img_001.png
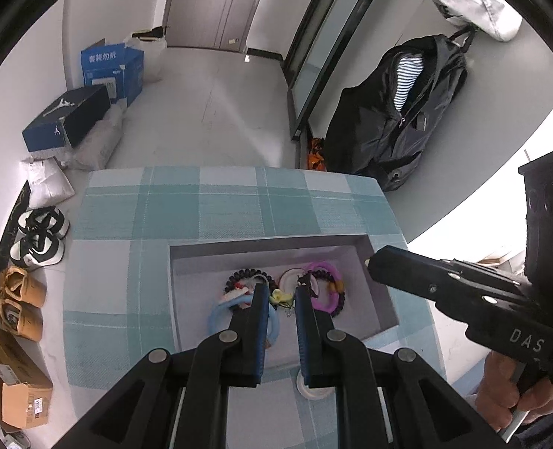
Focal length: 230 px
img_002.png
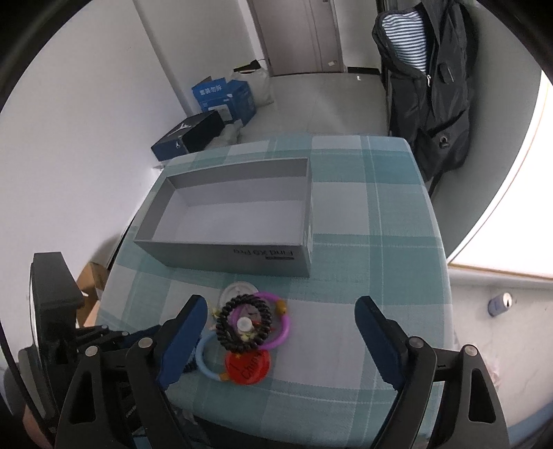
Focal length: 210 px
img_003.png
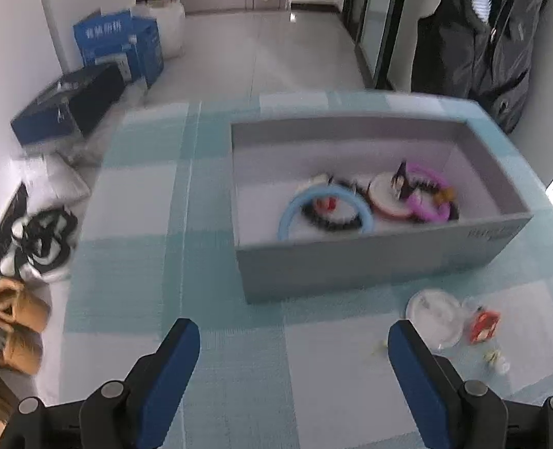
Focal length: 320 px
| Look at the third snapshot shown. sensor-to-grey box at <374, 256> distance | 0.16 metres. |
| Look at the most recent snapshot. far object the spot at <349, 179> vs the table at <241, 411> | The spot at <349, 179>. |
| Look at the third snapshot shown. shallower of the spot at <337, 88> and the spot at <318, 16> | The spot at <337, 88>. |
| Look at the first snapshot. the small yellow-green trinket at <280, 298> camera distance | 0.20 metres. |
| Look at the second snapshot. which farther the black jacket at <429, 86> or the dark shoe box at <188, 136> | The dark shoe box. |
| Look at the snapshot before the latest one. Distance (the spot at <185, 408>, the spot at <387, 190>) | 0.33 metres. |
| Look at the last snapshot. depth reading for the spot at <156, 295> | 0.19 metres. |
